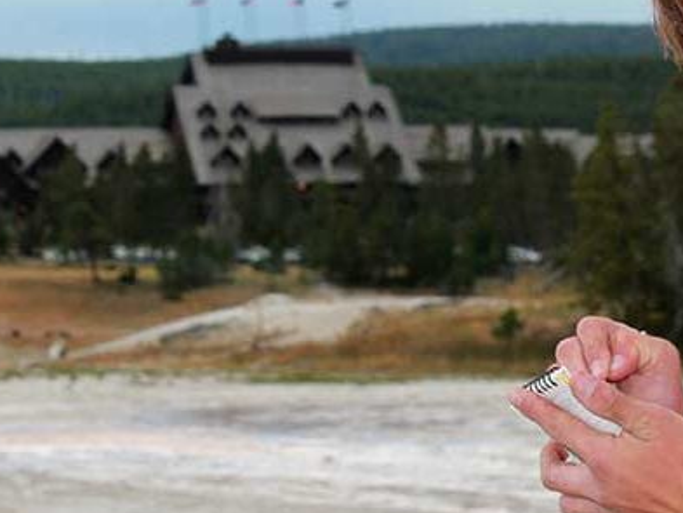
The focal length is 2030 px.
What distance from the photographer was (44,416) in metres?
32.2

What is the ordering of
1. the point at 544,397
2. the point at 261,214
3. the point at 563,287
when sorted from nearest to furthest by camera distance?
the point at 544,397
the point at 563,287
the point at 261,214

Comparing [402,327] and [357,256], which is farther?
[357,256]

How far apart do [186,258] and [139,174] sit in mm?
8910

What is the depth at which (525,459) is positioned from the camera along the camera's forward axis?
26.3 meters

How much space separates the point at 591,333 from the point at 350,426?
28612mm

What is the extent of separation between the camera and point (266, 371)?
44386 mm

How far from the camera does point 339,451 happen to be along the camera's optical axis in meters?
27.6

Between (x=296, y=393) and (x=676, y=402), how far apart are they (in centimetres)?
3479

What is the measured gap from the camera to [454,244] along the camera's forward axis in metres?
67.8

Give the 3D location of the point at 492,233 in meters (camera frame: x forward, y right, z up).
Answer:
(69.26, 5.16, 0.77)

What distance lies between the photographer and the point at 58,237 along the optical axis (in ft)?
230

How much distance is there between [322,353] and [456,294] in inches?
536

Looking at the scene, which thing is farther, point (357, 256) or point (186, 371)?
point (357, 256)

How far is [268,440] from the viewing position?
29095 millimetres

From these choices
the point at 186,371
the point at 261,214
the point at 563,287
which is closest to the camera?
the point at 186,371

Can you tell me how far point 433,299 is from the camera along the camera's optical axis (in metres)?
56.2

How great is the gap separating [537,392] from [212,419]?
99.2 feet

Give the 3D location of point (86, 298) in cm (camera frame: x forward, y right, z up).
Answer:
(6144, -762, -124)

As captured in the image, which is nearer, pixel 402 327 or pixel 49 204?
pixel 402 327

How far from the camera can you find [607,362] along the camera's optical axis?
2.23m

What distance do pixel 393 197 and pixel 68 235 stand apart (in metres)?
15.8

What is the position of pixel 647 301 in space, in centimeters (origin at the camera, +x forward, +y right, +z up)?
(4657, 705, -105)
